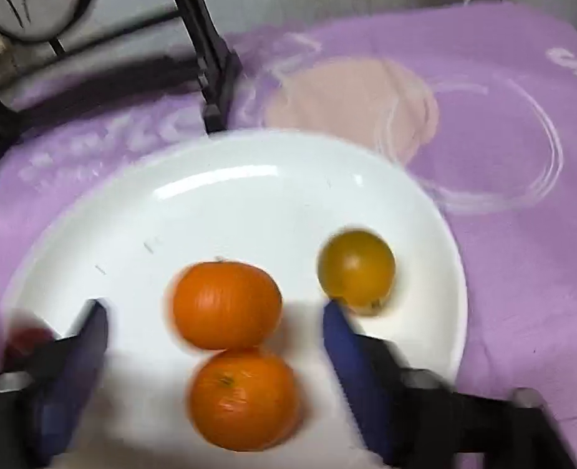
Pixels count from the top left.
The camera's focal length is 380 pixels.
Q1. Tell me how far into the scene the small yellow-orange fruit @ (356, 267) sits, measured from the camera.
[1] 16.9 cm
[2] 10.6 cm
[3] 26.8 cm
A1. 1

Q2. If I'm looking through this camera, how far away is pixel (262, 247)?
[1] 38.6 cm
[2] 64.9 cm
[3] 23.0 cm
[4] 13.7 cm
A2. 3

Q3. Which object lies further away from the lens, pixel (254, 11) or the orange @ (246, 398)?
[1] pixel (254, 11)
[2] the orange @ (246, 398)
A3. 1

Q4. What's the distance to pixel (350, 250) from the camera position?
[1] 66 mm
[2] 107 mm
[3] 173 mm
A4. 3

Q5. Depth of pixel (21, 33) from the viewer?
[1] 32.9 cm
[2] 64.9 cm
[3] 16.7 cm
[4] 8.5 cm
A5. 1

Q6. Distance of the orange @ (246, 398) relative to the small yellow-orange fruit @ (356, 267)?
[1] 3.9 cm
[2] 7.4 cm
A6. 2

